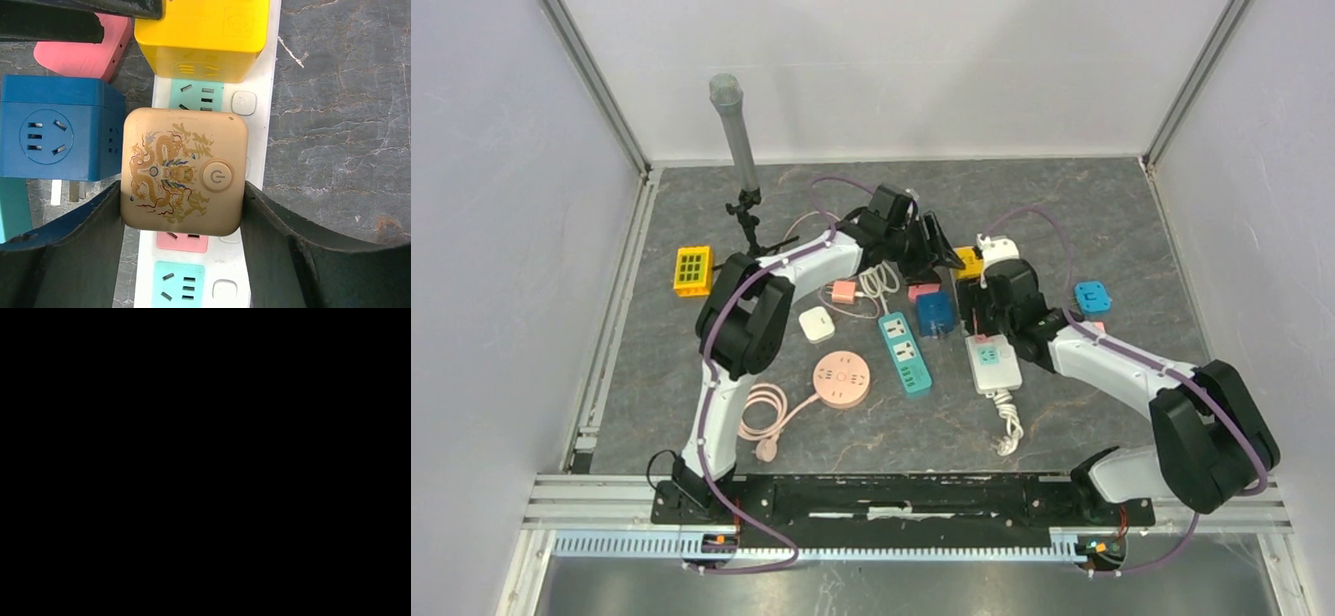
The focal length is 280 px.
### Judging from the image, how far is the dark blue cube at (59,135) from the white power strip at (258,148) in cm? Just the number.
12.1

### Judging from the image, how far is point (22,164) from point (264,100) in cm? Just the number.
15.1

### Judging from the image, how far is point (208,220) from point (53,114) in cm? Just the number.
10.2

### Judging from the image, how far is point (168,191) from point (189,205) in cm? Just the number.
1.1

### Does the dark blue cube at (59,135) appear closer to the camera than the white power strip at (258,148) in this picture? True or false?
true

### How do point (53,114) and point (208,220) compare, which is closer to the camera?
point (208,220)

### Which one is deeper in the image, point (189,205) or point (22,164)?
point (22,164)

